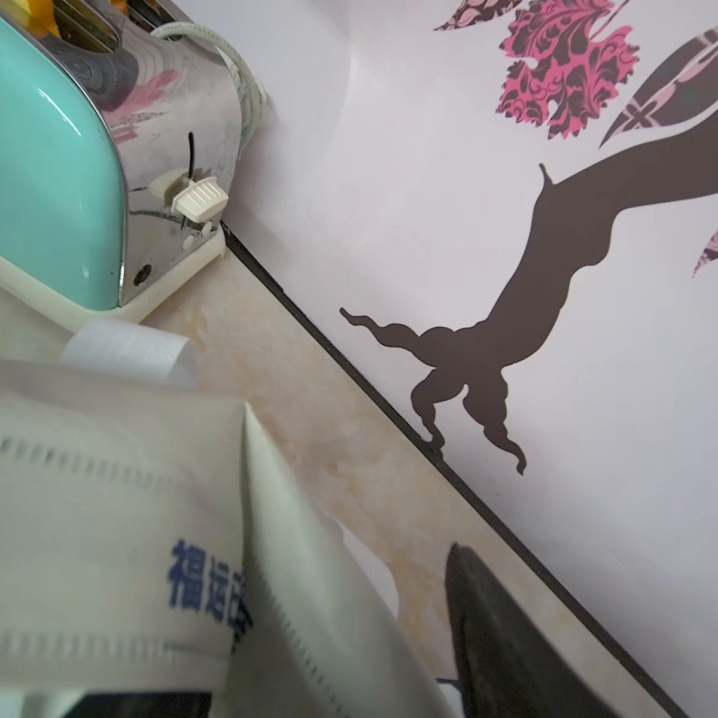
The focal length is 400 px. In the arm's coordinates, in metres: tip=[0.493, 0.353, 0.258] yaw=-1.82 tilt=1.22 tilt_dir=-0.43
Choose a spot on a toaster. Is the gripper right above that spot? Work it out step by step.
Toaster: at (51, 128)
Going straight down, the gripper lands at: (174, 663)
Gap right in the image ≈ -0.148 m
Gap up in the image ≈ 0.209 m
Image right, in the arm's axes = (cos(yaw), sin(yaw)) = (cos(-1.82), sin(-1.82)) = (-0.247, -0.969)
Image up, in the arm's axes = (-sin(yaw), cos(yaw)) = (0.969, -0.247)
Move = gap right × image right + gap up × image up = -0.148 × (-0.247, -0.969) + 0.209 × (0.969, -0.247) = (0.239, 0.092) m
Target = tip + move = (0.493, 0.353) + (0.239, 0.092) = (0.732, 0.445) m
Distance to move = √(0.239² + 0.092²) = 0.256 m
Lined up (within 0.02 m)? 0.256 ≥ 0.02, so no
